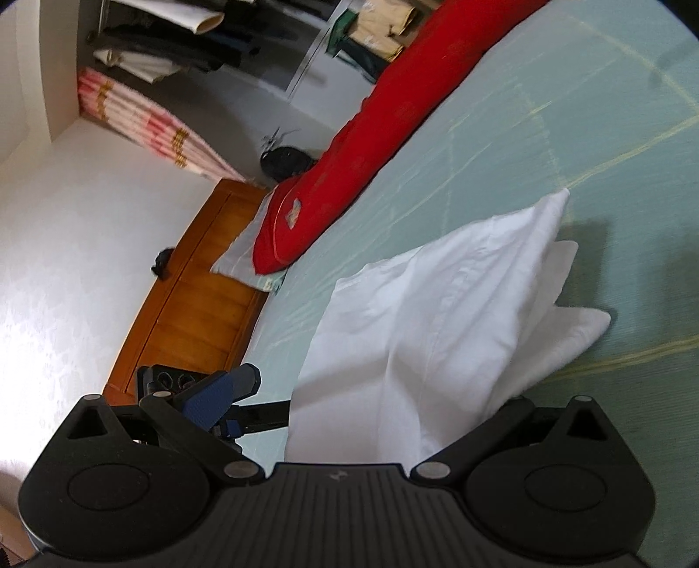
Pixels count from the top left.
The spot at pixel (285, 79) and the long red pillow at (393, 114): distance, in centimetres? 200.7
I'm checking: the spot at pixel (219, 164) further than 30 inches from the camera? yes
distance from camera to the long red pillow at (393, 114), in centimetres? 58.9
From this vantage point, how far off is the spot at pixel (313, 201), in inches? 34.7
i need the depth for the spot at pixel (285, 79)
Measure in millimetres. 2032
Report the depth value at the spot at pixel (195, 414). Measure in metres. 0.099
